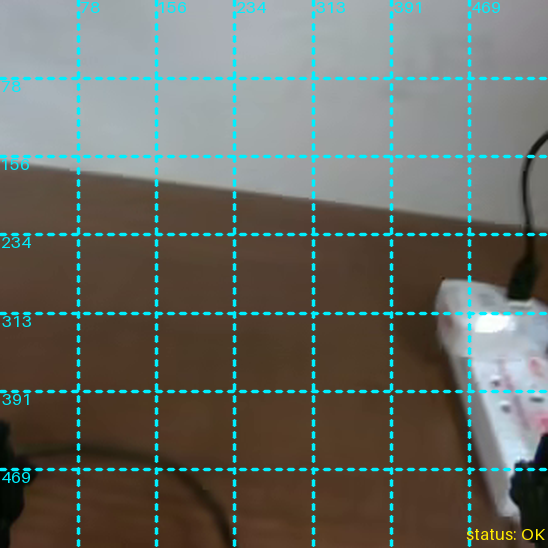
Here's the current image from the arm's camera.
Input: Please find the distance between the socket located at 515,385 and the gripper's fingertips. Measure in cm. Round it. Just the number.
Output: 29
